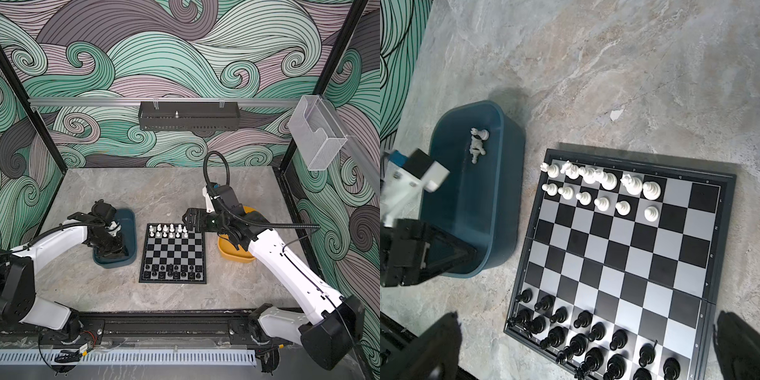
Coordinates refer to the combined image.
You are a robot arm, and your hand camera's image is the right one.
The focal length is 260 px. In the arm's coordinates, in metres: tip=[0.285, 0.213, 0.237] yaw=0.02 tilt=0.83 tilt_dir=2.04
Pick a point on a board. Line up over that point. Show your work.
Board: at (627, 252)
Spot straight below the gripper: (670, 277)
Error right in the picture ≈ -0.046 m
Error up in the picture ≈ 0.024 m
Picture right, in the arm's axes = (cos(yaw), sin(yaw)) = (cos(0.02), sin(0.02)) = (1.000, 0.020)
Picture up, in the arm's axes = (-sin(yaw), cos(yaw)) = (-0.020, 1.000)
Move = error right × picture right + error up × picture up = -0.046 × (1.000, 0.020) + 0.024 × (-0.020, 1.000) = (-0.046, 0.023) m
Target = tip + move = (0.285, 0.213) + (-0.046, 0.023) = (0.239, 0.236) m
Length of the move = √((-0.046)² + 0.023²) = 0.051 m
Lined up to begin with (within 0.02 m)? 0.051 ≥ 0.02, so no
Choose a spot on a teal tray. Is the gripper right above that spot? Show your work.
Teal tray: at (464, 211)
Spot straight below the gripper: (670, 277)
Error right in the picture ≈ -0.350 m
Error up in the picture ≈ 0.093 m
Picture right, in the arm's axes = (cos(yaw), sin(yaw)) = (cos(0.02), sin(0.02)) = (1.000, 0.020)
Picture up, in the arm's axes = (-sin(yaw), cos(yaw)) = (-0.020, 1.000)
Move = error right × picture right + error up × picture up = -0.350 × (1.000, 0.020) + 0.093 × (-0.020, 1.000) = (-0.352, 0.086) m
Target = tip + move = (0.285, 0.213) + (-0.352, 0.086) = (-0.067, 0.299) m
Length of the move = √((-0.352)² + 0.086²) = 0.362 m
Lined up (within 0.02 m)? 0.362 ≥ 0.02, so no
